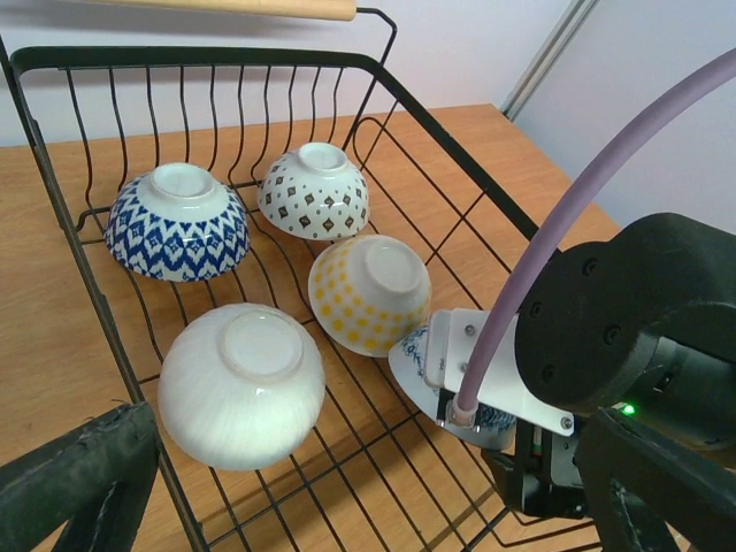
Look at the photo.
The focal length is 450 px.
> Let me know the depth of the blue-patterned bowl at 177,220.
0.333 meters
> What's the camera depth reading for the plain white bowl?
0.272 meters
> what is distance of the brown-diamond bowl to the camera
0.408 meters
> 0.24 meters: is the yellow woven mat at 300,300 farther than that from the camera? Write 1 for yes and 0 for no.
There isn't a yellow woven mat in this view.
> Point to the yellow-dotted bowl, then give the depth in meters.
368,294, 0.366 meters
